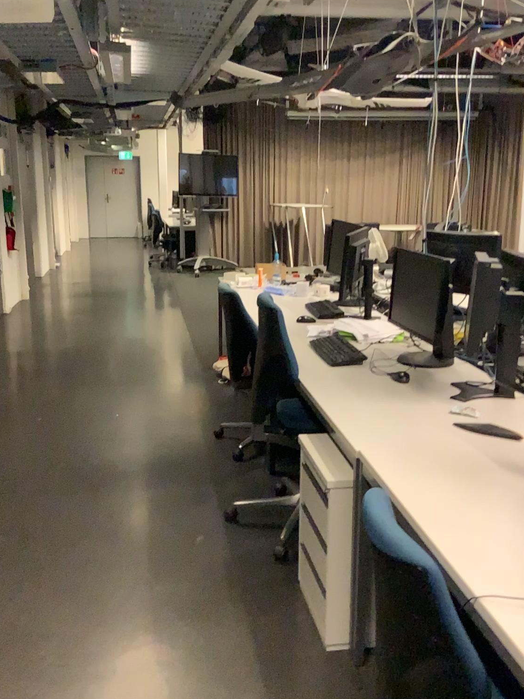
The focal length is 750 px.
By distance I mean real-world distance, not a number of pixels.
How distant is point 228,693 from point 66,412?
296 cm

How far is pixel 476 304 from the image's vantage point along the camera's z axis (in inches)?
116

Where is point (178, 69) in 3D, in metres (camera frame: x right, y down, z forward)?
(-0.43, -1.46, 3.87)

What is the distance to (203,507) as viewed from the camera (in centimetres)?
354

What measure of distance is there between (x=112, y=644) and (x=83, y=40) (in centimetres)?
262

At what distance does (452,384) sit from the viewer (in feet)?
9.68

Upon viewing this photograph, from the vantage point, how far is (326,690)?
230cm

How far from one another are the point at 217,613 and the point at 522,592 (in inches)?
56.7

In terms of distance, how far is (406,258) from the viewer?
3.29 m

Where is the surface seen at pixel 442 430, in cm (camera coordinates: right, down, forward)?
(58, 26, 244)

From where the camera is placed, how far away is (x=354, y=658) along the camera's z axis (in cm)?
246

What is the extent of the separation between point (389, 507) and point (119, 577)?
5.14 ft

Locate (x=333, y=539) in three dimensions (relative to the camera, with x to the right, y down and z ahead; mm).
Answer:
(232, 618, 2435)

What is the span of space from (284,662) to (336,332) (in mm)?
1893

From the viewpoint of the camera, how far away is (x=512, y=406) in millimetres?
2684

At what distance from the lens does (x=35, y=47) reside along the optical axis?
130 inches

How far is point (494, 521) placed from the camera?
5.93ft
